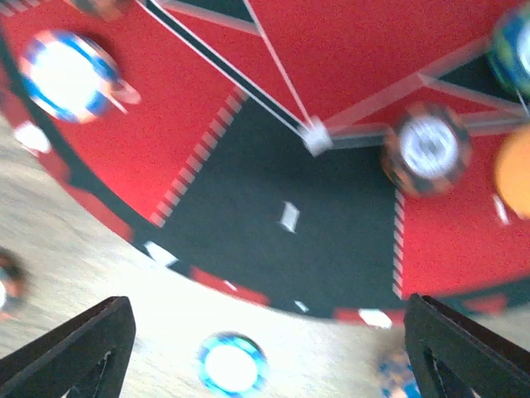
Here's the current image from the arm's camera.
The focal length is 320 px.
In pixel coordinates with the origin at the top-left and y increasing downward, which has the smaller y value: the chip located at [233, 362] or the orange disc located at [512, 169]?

the orange disc

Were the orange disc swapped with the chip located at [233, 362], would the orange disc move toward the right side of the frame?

no

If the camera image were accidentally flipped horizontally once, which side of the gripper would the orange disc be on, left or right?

left

